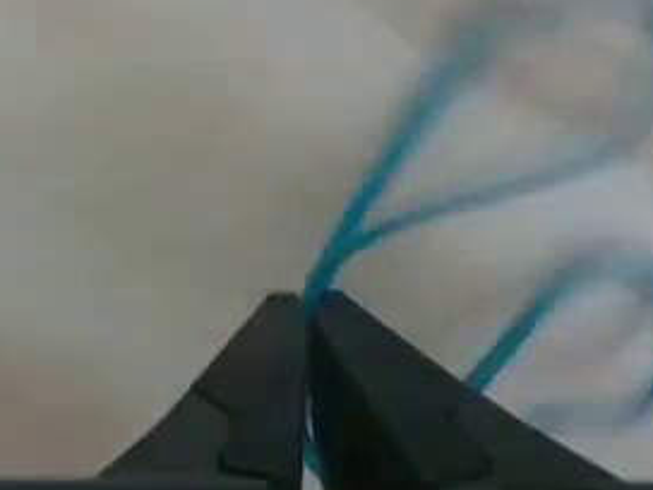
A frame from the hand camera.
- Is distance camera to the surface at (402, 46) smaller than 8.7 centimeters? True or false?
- false
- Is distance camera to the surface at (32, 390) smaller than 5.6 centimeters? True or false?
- false
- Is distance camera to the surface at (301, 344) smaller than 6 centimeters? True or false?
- false
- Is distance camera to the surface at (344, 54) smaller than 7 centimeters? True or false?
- false
